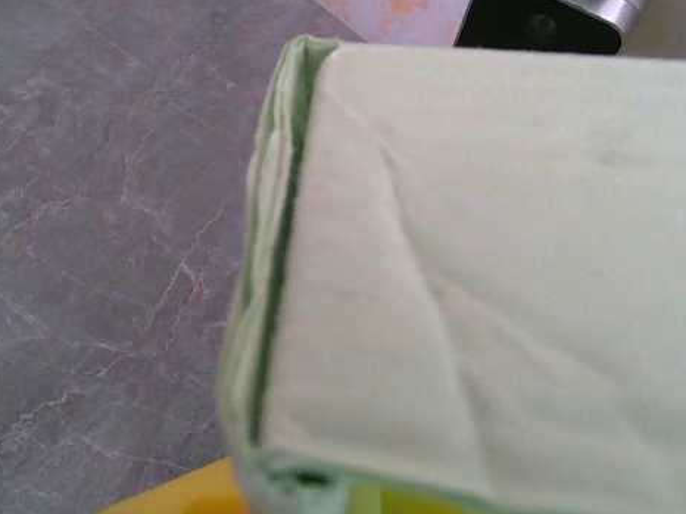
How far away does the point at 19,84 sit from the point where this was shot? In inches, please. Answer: Looks like 10.9 inches.
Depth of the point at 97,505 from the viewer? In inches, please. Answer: The point at 97,505 sits about 6.9 inches away.
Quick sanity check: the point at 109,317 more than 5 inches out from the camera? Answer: yes
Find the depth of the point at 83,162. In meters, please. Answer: About 0.263 meters from the camera.
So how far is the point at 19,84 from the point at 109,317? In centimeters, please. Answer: I'd say 14.3 centimeters.
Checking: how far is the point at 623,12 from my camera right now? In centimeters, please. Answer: It's about 14.8 centimeters away.
